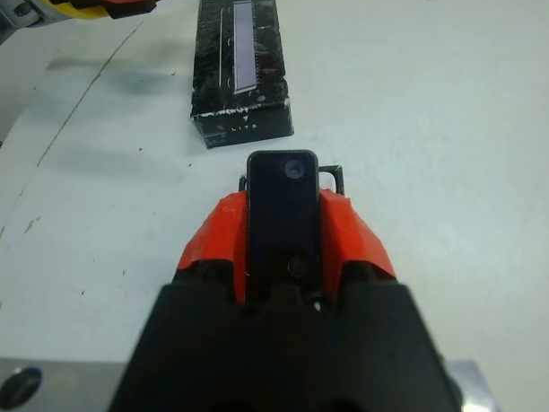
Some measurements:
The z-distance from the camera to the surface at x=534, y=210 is 5.2 in.
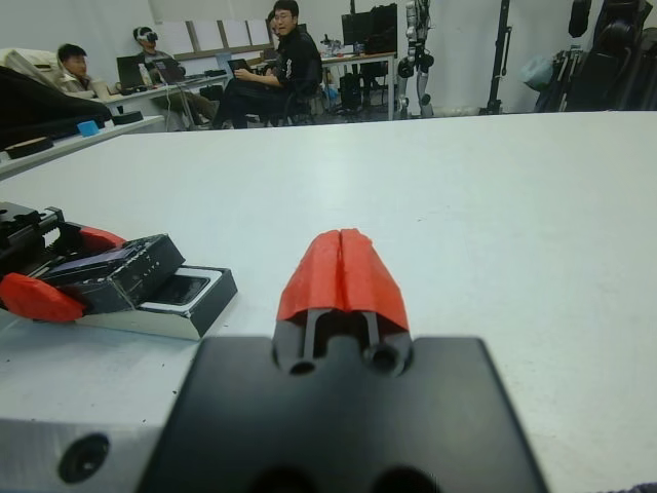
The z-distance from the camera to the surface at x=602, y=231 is 9.9 in.
